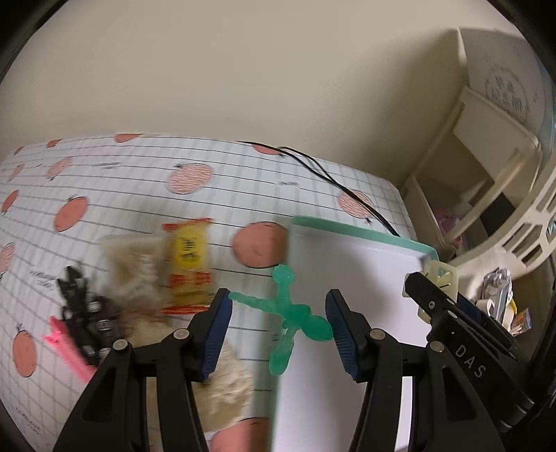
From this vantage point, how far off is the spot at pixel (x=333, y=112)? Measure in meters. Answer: Estimated at 0.355 m.
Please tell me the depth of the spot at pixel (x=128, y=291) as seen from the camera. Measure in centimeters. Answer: About 15.3 cm from the camera.
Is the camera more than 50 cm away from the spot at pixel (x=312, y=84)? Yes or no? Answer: no
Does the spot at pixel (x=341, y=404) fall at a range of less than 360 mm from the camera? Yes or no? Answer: yes
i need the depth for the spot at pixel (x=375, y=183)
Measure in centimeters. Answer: It's about 37.4 cm away.
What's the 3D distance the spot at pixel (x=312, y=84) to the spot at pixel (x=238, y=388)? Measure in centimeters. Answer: Approximately 45.4 cm.
